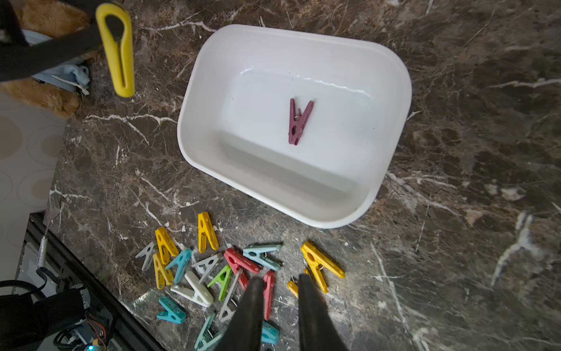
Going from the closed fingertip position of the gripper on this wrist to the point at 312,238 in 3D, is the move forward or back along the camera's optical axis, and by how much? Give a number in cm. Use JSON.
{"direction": "forward", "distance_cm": 15.4}

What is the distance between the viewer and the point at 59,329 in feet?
1.176

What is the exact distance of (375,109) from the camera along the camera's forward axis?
223mm

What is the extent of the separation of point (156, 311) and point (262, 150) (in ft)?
1.059

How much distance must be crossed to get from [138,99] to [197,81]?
0.223m

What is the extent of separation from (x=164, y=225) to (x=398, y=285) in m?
0.358

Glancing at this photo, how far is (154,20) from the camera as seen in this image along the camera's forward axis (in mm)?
378

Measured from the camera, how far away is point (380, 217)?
22.2cm

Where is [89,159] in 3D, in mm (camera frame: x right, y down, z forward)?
(-420, -30, 433)

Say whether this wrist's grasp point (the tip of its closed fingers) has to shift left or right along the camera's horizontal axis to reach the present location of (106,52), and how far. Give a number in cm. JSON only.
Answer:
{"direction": "left", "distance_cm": 11.9}

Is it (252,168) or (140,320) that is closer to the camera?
(252,168)

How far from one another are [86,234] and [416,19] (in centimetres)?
67.1

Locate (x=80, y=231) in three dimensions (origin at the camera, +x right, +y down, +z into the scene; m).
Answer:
(-0.441, 0.119, 0.434)

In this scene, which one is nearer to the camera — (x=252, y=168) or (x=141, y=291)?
(x=252, y=168)

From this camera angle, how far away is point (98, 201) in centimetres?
41.5

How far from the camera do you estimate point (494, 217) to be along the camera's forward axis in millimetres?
187

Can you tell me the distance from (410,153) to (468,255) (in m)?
0.107

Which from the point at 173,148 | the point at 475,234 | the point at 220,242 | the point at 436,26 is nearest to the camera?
the point at 475,234

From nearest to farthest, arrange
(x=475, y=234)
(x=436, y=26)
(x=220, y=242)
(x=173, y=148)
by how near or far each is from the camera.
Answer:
1. (x=475, y=234)
2. (x=436, y=26)
3. (x=220, y=242)
4. (x=173, y=148)

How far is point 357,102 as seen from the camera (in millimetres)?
233

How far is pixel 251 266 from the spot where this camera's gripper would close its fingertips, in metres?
0.190

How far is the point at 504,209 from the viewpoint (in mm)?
185

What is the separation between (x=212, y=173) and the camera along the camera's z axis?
0.742 feet

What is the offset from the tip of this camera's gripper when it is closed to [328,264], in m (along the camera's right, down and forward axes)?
(0.056, 0.047, 0.133)

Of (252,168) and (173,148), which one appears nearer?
(252,168)

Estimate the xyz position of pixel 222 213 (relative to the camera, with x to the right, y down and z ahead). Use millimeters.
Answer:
(-88, 55, 300)

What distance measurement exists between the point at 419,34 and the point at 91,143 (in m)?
0.617
